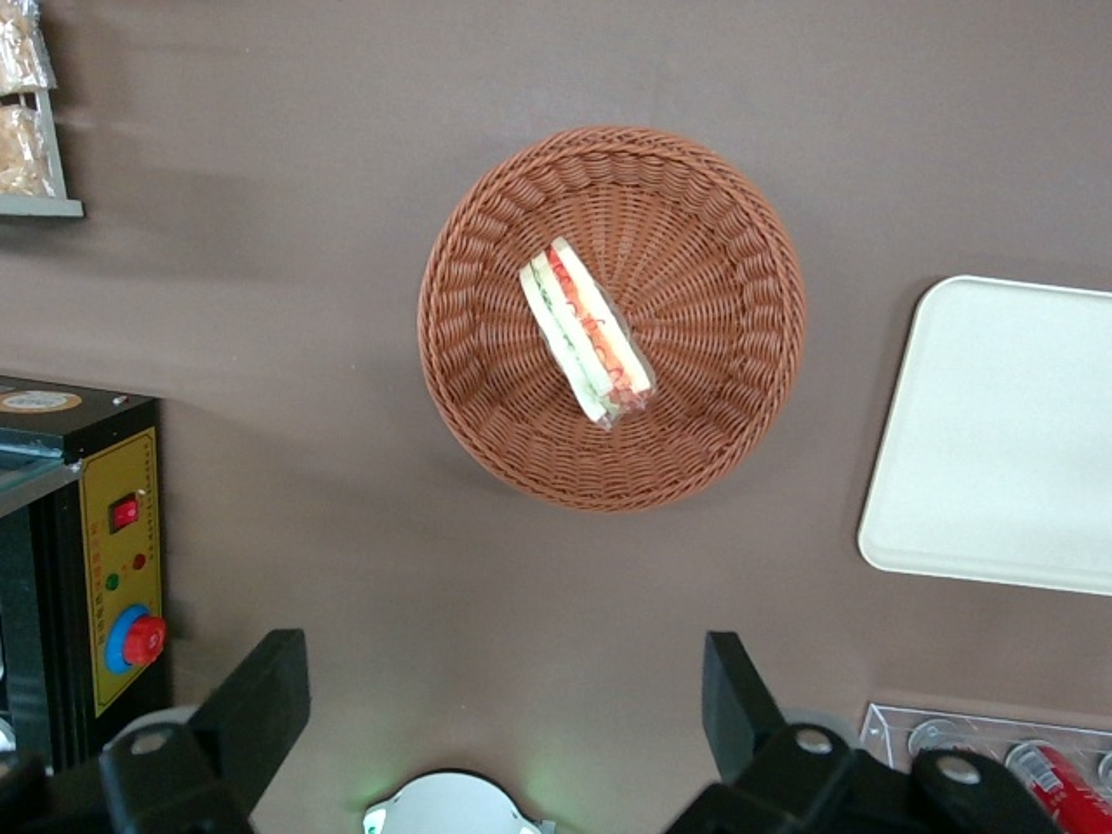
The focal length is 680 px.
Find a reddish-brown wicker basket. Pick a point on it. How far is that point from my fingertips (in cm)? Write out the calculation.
Where the fingertips would meet: pixel (510, 642), depth ≈ 16.3 cm
Reddish-brown wicker basket: pixel (685, 244), depth ≈ 53.2 cm
Forward = object depth - fingertip depth = 53.2 - 16.3 = 36.9 cm
Right of the fingertips ≈ 11.1 cm
Down from the fingertips ≈ -19.6 cm
Total distance = √(forward² + right² + down²) = √(36.9² + 11.1² + (-19.6)²) = 43.2 cm
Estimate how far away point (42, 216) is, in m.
0.556
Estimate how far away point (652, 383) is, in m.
0.471
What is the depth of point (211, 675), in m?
0.676
